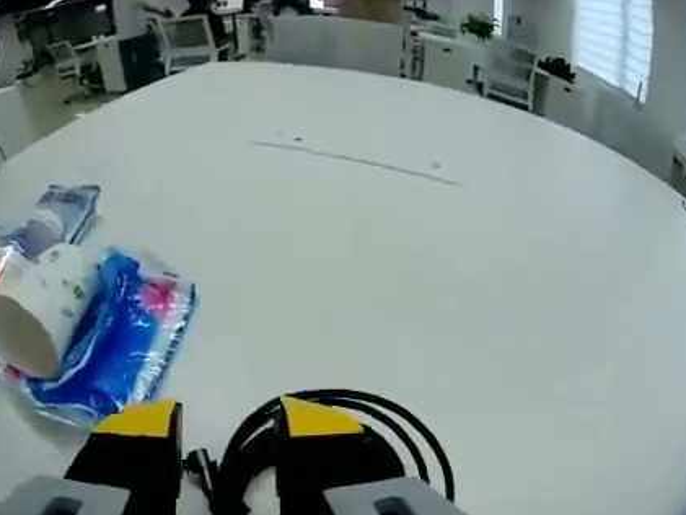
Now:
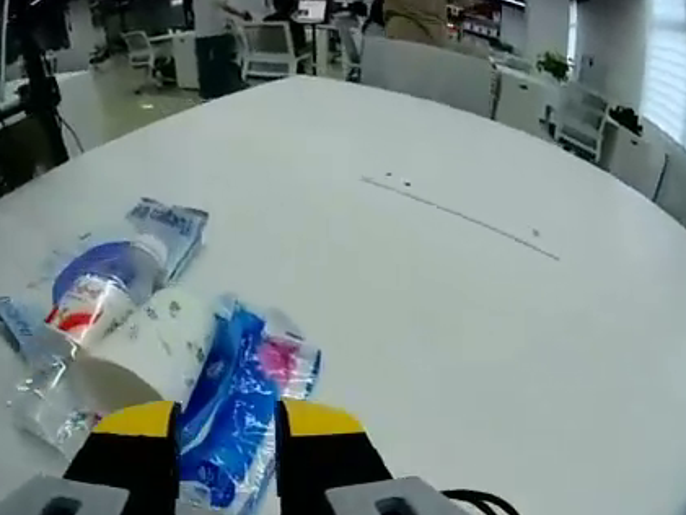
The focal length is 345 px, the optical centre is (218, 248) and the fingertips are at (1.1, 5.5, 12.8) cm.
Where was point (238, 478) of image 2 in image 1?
[122, 400]
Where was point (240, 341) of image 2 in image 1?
[115, 280]
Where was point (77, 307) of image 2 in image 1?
out of view
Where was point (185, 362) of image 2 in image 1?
[61, 297]
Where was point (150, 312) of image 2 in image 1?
[35, 260]
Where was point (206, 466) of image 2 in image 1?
[95, 394]
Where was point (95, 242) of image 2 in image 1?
[9, 228]
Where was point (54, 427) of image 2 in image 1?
out of view
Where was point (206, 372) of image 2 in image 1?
[91, 313]
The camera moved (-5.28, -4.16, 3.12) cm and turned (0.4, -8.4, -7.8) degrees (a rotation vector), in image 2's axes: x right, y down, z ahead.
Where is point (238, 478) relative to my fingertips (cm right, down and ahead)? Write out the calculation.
Match in image 1: (122, 400)
Lens distortion: too large to triangulate
Depth by eye ≈ 16.1 cm
Right of the camera ≈ 1.1 cm
Down from the camera ≈ 12.8 cm
Offset = (right, down, depth) - fingertips = (1.1, 12.8, 16.1) - (1.1, 5.5, 12.8) = (0.0, 7.3, 3.3) cm
Between the fingers? no
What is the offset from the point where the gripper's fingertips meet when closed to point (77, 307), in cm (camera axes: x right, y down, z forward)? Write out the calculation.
Match in image 1: out of view, so can't triangulate
Depth by eye ≈ 20.8 cm
Right of the camera ≈ -9.1 cm
Down from the camera ≈ 3.8 cm
Offset = (right, down, depth) - fingertips = (-9.1, 3.8, 20.8) - (1.1, 5.5, 12.8) = (-10.2, -1.7, 8.0) cm
Between the fingers? no
